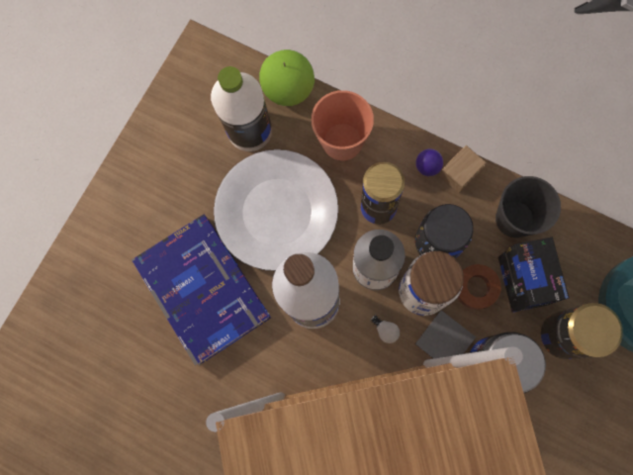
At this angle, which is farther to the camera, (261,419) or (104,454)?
(104,454)

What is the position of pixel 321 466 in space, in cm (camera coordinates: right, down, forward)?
(0.4, 15.4, 43.0)

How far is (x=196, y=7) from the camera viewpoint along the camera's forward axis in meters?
1.827

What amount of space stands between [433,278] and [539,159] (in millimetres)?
1056

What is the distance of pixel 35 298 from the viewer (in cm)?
93.5

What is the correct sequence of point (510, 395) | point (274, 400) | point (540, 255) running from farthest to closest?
point (540, 255) → point (274, 400) → point (510, 395)

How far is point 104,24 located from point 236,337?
129.7 centimetres

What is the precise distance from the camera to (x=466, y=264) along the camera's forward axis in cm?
91.8

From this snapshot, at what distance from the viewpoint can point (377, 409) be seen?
1.432ft

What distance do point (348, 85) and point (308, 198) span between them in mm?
895

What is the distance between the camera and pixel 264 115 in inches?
35.06

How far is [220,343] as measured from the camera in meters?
0.885

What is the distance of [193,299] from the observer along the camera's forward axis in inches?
35.39

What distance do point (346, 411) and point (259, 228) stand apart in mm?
529

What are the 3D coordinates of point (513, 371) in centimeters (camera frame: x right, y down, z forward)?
(13.6, 9.2, 43.8)

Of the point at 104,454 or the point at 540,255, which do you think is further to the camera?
the point at 104,454

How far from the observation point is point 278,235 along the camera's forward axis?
935mm

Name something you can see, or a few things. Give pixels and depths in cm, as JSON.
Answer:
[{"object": "bulb", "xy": [386, 330], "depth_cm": 87.6}, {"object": "tile", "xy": [444, 337], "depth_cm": 89.0}, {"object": "bottle", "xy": [241, 109], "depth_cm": 83.6}]
